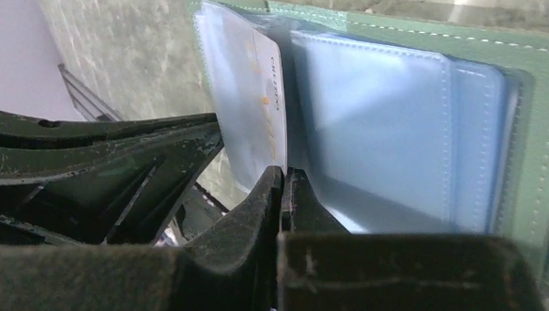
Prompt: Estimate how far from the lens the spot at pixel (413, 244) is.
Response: 1.3 inches

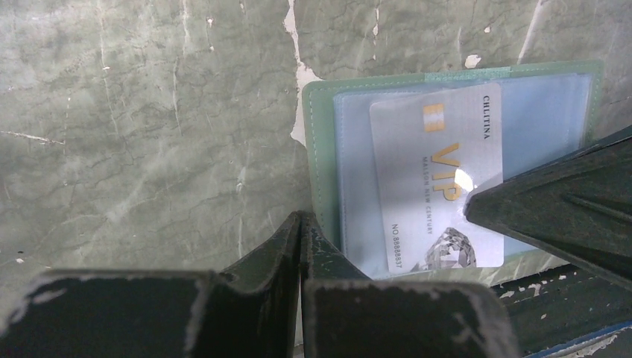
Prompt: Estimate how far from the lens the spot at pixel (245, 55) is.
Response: 5.0 inches

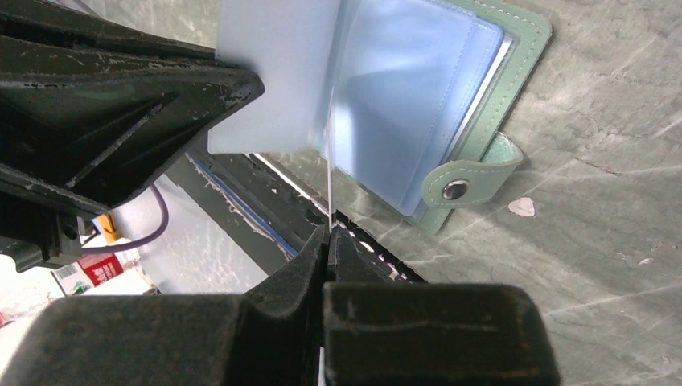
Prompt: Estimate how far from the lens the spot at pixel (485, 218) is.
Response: 6.2 inches

